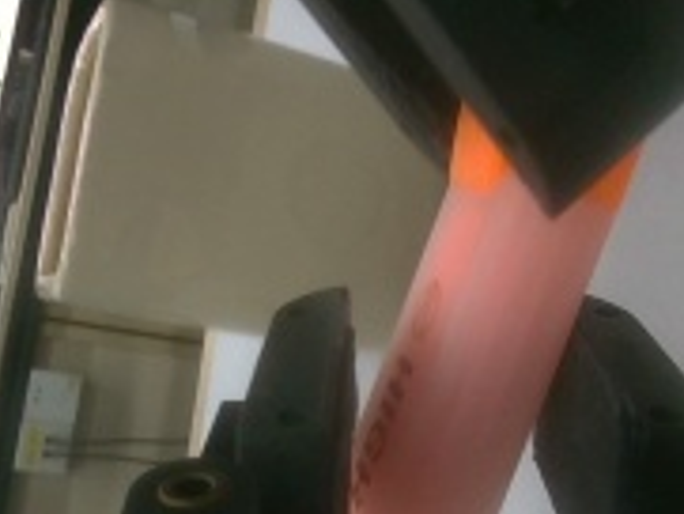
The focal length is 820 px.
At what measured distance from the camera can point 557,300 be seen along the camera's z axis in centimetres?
8.2

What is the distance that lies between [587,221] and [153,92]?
141 millimetres

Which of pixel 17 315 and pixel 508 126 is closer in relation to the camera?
pixel 508 126

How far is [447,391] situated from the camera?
0.092 meters

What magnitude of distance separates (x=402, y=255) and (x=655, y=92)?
157 mm

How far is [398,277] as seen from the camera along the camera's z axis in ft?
0.777

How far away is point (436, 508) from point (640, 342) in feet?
0.094

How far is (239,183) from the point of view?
8.54 inches

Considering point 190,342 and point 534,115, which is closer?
point 534,115

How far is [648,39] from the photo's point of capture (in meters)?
0.070

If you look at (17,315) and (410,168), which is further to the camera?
(17,315)

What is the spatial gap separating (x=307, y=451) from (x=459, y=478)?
0.027m

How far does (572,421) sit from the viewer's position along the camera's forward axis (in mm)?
83

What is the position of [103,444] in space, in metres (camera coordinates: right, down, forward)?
(-0.420, 0.332, 1.445)

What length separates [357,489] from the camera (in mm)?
91

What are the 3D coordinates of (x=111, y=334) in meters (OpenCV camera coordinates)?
(-0.416, 0.142, 1.489)

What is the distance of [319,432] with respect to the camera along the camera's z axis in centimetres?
7.4

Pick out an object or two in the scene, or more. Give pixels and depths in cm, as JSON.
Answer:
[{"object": "cap", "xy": [455, 402], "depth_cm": 9.2}]
